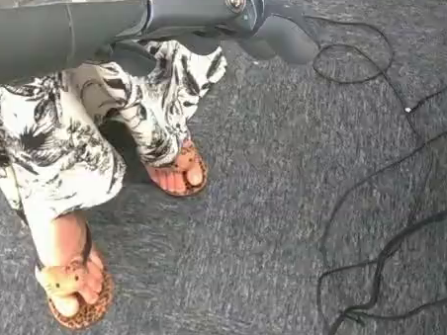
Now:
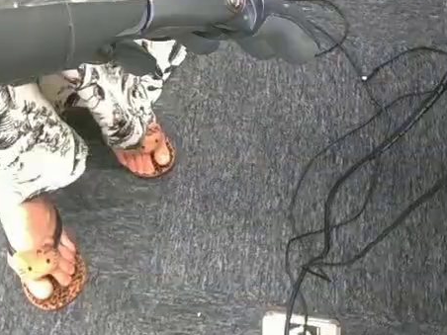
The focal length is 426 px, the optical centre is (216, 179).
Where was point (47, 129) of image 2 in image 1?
[89, 149]
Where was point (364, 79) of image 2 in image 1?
[407, 111]
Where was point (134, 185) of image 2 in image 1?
[164, 202]
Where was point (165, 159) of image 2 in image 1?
[197, 179]
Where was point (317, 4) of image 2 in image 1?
[363, 29]
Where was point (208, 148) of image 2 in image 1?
[241, 170]
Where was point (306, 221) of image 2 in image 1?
[338, 255]
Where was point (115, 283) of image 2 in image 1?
[137, 302]
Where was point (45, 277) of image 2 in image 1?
[73, 294]
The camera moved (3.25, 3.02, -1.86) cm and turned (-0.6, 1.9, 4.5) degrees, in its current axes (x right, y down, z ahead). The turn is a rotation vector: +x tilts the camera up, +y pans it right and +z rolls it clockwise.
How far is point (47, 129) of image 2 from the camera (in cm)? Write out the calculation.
In image 1: (89, 149)
Lens distortion: small
Without the rotation = (89, 149) rotated by (0.6, -1.9, -4.5) degrees = (71, 155)
Shift in y = 155 - 129 = 26 px
Pixels from centre = 155 - 179 = -24 px
Depth = (focal length · move down - pixels from centre · move ahead) / shift = (426 · 3.02 - (-24) · (-1.86)) / 26 = (1286.52 - 44.64) / 26 = 1241.88 / 26 = 47.8 cm
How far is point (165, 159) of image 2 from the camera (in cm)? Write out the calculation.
In image 1: (197, 179)
Lens distortion: small
Without the rotation = (197, 179) rotated by (0.6, -1.9, -4.5) degrees = (183, 177)
Shift in x = 183 - 165 = 18 px
Pixels from centre = 183 - 216 = -33 px
Depth = (focal length · move right - pixels from centre · move ahead) / shift = (426 · 3.25 - (-33) · (-1.86)) / 18 = (1384.5 - 61.38) / 18 = 1323.12 / 18 = 73.5 cm
